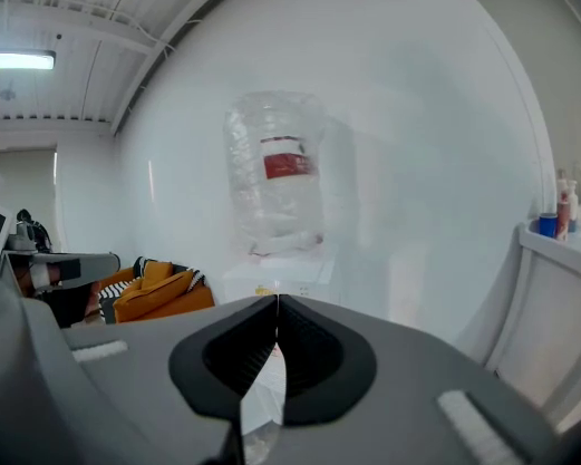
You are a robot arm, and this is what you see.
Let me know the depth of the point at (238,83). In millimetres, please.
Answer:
779
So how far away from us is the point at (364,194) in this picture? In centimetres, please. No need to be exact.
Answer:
64
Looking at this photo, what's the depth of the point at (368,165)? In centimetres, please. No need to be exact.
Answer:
61
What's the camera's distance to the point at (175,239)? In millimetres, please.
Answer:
1327
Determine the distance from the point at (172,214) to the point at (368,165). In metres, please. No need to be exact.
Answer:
1.52
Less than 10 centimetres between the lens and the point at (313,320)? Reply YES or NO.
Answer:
YES
